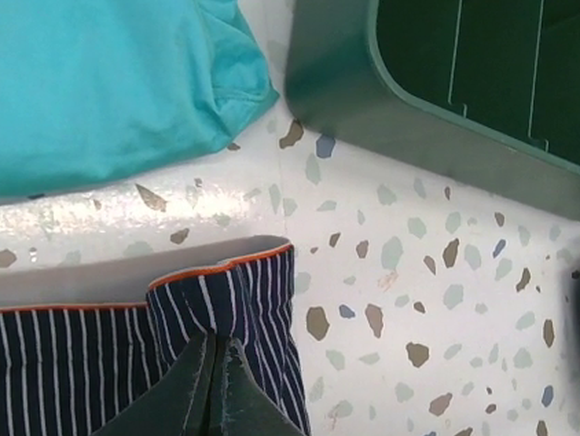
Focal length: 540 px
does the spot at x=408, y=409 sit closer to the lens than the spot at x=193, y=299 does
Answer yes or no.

No

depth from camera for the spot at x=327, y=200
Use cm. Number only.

30.6

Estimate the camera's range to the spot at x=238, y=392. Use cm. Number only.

9.8

